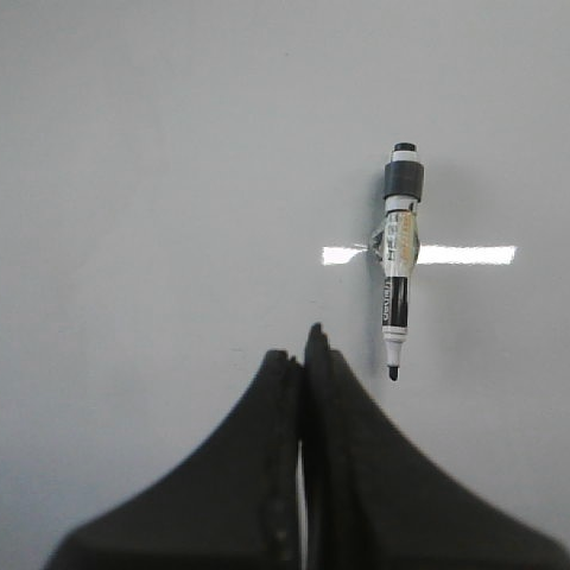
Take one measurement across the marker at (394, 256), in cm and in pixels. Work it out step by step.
Physical size ~ 13.3 cm
Edges: (388, 367), (402, 143)
Size in pixels = sqrt((402 - 388)**2 + (367 - 143)**2) = 224 px
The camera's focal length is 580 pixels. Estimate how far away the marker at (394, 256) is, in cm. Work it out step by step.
Depth = focal length * physical size / size in pixels = 580 * 13.3 / 224 = 34.4 cm
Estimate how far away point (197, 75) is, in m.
0.370
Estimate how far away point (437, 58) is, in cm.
37.8
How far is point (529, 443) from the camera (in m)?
0.355
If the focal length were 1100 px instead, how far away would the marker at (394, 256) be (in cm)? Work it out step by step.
Depth = focal length * physical size / size in pixels = 1100 * 13.3 / 224 = 65.3 cm
